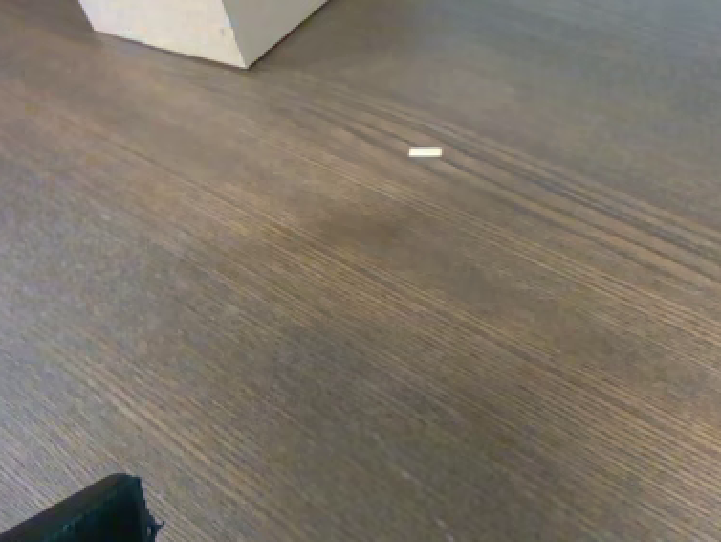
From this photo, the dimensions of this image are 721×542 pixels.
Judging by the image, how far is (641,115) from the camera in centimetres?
31.8

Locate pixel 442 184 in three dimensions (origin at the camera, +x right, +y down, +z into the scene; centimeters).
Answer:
(4.1, -4.3, 30.5)

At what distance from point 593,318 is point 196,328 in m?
0.17

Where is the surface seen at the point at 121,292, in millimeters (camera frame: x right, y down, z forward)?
(-104, 9, 293)

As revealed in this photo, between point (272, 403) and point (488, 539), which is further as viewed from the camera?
point (272, 403)

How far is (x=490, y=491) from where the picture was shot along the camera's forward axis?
0.677 feet

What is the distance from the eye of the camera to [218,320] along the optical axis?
0.896ft

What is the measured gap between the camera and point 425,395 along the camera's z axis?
0.769 ft

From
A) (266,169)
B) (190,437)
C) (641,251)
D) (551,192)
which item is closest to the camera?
(190,437)

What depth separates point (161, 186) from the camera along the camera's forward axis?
33.6 cm

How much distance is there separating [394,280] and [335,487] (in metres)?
0.09

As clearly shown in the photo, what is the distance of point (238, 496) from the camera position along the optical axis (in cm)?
22.2

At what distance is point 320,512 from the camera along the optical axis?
0.21 metres

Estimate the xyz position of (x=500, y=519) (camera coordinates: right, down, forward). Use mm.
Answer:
(46, 82, 200)

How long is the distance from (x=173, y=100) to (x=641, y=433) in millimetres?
316

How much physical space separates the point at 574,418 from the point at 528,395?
0.02 metres

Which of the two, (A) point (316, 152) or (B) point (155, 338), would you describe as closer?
(B) point (155, 338)

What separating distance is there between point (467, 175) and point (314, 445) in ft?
0.50

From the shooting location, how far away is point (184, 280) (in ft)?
0.95

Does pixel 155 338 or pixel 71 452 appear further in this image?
pixel 155 338

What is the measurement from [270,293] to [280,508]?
0.10 meters

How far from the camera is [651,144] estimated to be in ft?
0.99

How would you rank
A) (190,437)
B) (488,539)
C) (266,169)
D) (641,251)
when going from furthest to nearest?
1. (266,169)
2. (641,251)
3. (190,437)
4. (488,539)
